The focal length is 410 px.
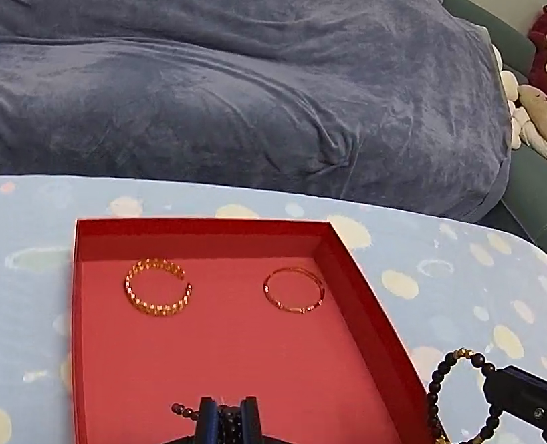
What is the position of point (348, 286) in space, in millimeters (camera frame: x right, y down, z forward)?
(69, 58, 373)

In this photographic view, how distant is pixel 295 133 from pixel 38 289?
28.72 inches

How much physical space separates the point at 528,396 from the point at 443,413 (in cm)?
19.1

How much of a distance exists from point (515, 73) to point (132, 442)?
2202 millimetres

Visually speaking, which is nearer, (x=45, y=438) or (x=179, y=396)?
(x=45, y=438)

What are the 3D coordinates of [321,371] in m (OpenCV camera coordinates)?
(0.041, 0.121, 0.321)

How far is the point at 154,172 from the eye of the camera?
2.862 ft

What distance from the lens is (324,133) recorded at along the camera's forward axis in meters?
0.963

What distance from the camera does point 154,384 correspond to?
26.8 centimetres

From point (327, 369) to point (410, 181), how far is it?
2.788 ft

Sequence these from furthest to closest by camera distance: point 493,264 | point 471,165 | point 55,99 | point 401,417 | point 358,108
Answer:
point 471,165
point 358,108
point 55,99
point 493,264
point 401,417

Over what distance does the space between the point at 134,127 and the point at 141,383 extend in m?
0.658

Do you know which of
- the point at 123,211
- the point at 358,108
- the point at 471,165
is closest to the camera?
the point at 123,211

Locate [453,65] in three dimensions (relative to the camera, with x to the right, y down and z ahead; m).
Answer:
(0.625, -0.566, 1.264)

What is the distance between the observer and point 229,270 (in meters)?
0.383

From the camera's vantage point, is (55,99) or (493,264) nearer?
(493,264)

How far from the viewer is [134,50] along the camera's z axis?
3.151ft

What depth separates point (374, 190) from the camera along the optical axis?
1.058m

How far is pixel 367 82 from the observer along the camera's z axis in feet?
3.930

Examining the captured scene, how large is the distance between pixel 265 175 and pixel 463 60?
0.900 metres

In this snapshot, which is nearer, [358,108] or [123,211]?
[123,211]

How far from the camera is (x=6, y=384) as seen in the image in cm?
22.9

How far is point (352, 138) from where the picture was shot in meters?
0.980
